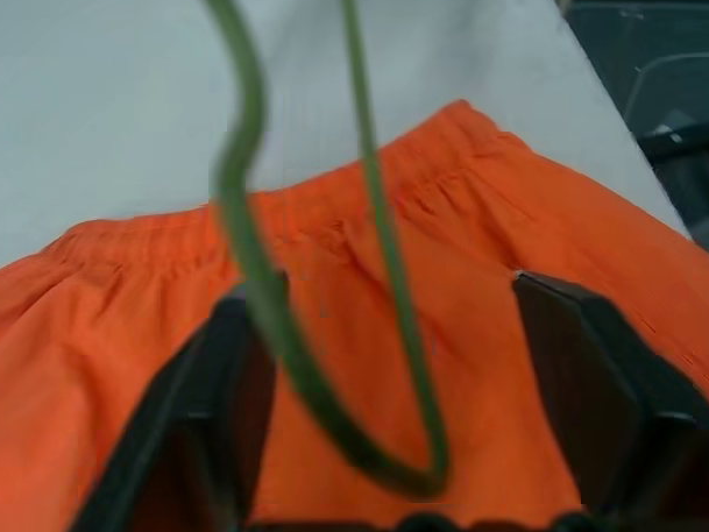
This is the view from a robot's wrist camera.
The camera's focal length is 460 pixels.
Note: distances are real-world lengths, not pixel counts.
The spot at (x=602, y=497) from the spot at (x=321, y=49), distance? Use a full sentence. The distance of the spot at (x=602, y=497) from the spot at (x=321, y=49) is about 27.1 centimeters.
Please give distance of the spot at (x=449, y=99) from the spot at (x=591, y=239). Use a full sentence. A string stretched from the spot at (x=449, y=99) to the spot at (x=591, y=239) would measure 11.4 centimeters.
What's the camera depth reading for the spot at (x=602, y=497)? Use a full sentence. The camera depth at the spot at (x=602, y=497) is 7.1 centimeters.
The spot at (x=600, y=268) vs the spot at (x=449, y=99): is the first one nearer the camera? Yes
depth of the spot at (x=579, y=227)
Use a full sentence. Relative to the camera, the spot at (x=579, y=227) sits at a depth of 18.3 centimeters.
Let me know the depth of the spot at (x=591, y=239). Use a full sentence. The camera depth at the spot at (x=591, y=239) is 18.1 centimeters.
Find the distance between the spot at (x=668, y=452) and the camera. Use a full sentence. The distance between the lens and the spot at (x=668, y=452) is 6.4 centimeters.
